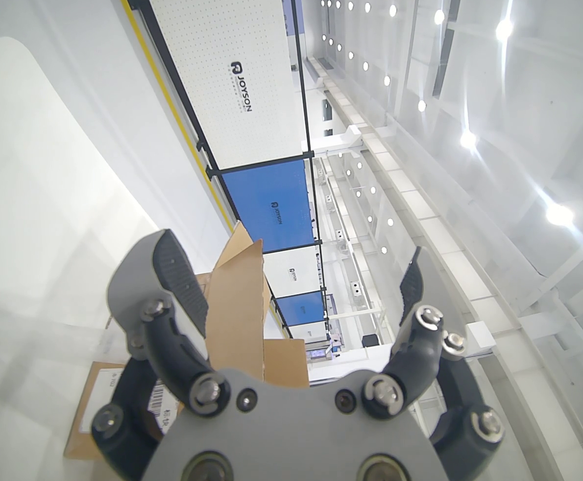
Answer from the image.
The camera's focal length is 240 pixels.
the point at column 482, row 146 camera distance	4.17 m
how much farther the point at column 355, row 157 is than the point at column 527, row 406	4.61 m
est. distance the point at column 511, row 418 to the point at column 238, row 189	6.02 m
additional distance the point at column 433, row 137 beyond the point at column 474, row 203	0.70 m
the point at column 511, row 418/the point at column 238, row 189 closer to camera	the point at column 238, row 189
